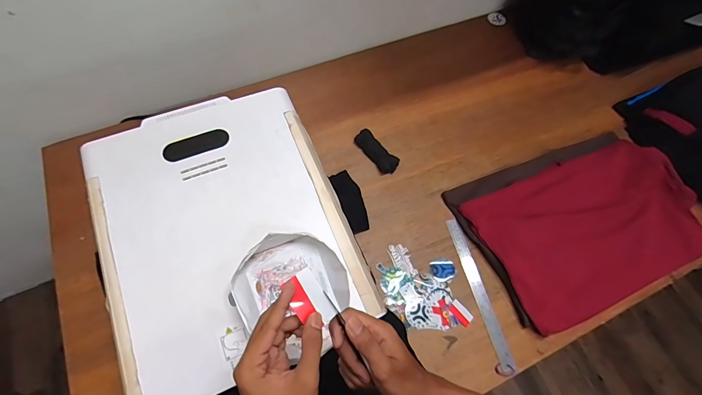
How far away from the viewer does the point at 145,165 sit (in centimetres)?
64.9

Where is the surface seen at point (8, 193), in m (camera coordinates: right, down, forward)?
(-1.436, -0.015, 1.477)

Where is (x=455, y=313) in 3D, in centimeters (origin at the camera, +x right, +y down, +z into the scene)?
(22.2, 24.5, 74.5)

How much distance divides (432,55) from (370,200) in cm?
48.6

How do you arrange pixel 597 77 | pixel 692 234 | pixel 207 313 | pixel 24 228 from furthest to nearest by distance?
pixel 24 228 > pixel 597 77 > pixel 692 234 > pixel 207 313

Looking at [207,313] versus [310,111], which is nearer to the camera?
[207,313]

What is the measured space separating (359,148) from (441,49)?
15.87 inches

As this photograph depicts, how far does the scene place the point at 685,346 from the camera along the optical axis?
1.538 meters

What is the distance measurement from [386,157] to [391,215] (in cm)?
14.7

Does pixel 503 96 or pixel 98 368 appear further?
pixel 503 96

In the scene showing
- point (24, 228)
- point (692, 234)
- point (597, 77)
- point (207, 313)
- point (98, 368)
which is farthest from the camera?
point (24, 228)

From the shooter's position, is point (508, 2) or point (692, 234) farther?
point (508, 2)

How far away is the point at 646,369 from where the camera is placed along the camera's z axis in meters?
1.495

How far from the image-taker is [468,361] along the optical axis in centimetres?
71.2

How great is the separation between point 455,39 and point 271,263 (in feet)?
2.771

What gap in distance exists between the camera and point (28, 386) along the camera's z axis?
133.7 centimetres

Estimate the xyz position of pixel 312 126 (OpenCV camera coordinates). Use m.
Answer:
(-0.100, -0.182, 0.911)

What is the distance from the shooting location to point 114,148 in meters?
0.656

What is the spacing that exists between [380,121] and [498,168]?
0.325 metres

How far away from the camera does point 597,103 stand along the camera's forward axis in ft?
3.324

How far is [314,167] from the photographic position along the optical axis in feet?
2.218

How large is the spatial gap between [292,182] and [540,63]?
34.82 inches

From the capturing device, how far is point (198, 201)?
2.071 ft
